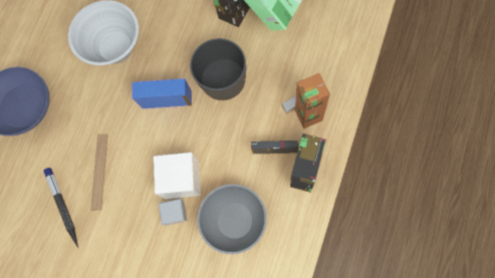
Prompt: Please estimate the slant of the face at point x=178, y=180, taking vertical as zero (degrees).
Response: Approx. 90°.

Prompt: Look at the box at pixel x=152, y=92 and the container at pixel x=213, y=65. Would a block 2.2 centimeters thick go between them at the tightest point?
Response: No.

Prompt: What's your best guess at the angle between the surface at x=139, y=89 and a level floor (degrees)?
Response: Approx. 0°.

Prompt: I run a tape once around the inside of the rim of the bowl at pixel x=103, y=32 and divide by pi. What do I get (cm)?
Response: Approx. 9.8 centimeters.

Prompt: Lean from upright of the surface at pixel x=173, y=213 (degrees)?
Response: Approx. 90°.

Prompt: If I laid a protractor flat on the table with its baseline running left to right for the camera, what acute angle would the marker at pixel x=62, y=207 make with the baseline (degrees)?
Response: Approx. 64°.

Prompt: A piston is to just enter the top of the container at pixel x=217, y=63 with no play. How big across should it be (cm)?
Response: Approx. 7.6 centimeters.

